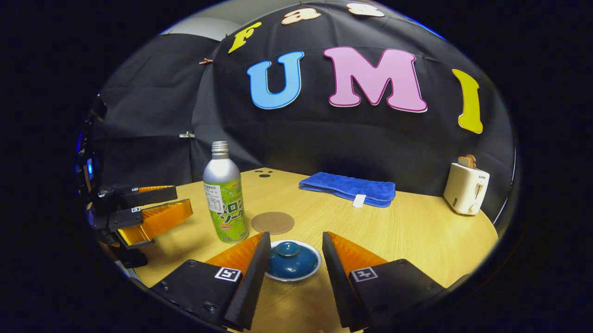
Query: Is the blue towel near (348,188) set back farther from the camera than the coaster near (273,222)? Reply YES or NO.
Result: YES.
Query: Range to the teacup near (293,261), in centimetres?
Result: It's about 13.4 centimetres away.
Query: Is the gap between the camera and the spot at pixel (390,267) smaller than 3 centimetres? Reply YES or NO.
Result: NO.
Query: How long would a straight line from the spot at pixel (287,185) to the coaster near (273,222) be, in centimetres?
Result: Close to 29.6 centimetres.
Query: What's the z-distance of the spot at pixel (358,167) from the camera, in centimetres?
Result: I'd say 58.5 centimetres.
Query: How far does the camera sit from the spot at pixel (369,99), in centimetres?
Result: Around 45.0 centimetres.
